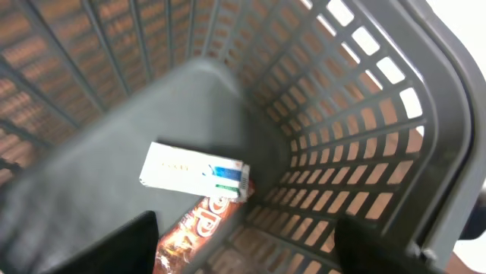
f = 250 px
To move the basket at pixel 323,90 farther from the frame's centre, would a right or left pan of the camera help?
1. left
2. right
1
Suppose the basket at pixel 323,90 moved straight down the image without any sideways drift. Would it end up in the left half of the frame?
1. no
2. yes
1
